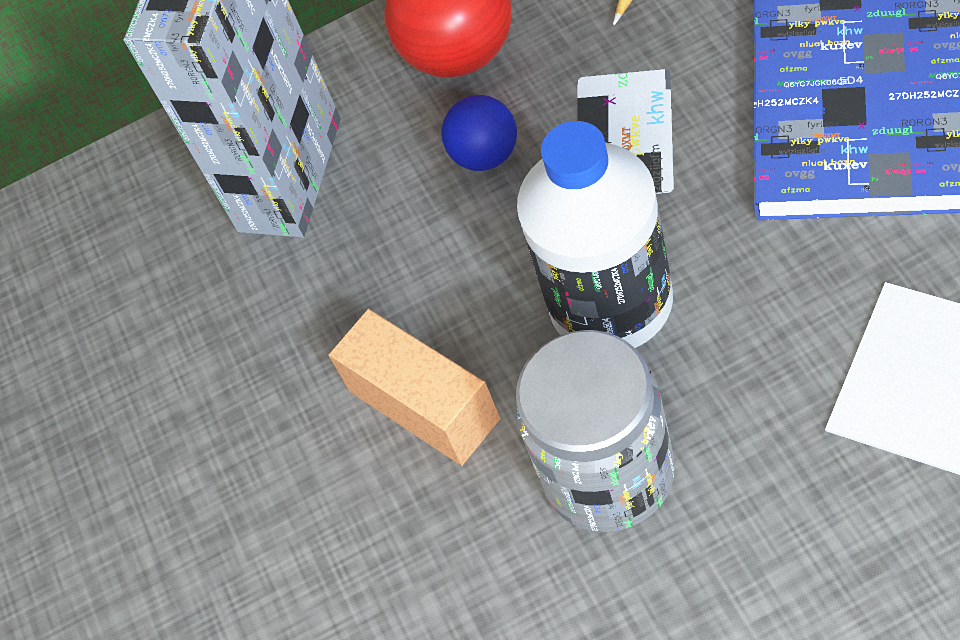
Prompt: Find out if the jar at 595,430 is farther than 160 cm from the camera
Yes or no?
Response: no

Prompt: The ball at 479,133 or the bottle at 596,236: which one is farther away from the camera?
Response: The ball sits farther back.

Prompt: How far is the box at 415,386 from where the picture was taken?
Response: Roughly 80.4 cm from the viewpoint.

Prompt: Let me know the depth of the spot at 421,344.
Response: The depth is 81.6 cm.

Prompt: Checking: how far is the spot at 203,582 from my camera right now?
Response: 82.2 cm from the camera.

Prompt: What distance is the spot at 112,474 from the camera at?
Response: Depth: 86.4 cm.

Prompt: how far apart the spot at 421,344 and the spot at 833,77
Response: Best guess: 27.6 cm.

